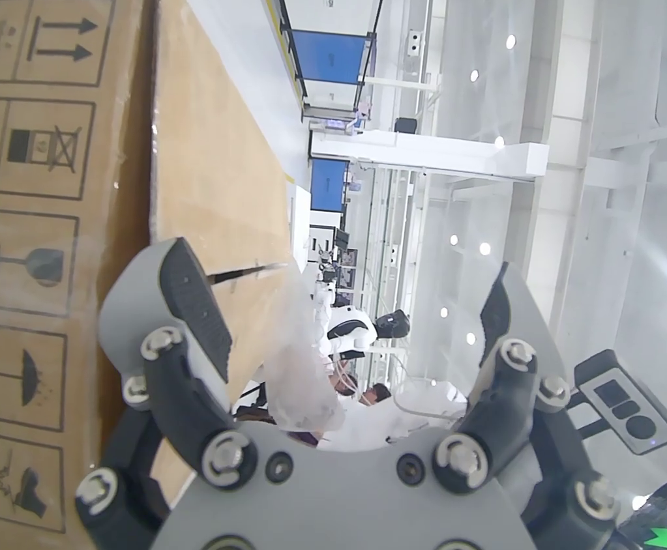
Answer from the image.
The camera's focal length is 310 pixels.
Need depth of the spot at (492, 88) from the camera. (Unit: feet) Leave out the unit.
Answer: 16.2
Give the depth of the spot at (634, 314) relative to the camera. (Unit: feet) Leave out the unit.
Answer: 11.9
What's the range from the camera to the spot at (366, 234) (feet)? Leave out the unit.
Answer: 23.2
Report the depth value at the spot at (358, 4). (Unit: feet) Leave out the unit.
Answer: 9.3
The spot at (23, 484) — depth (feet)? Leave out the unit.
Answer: 0.4
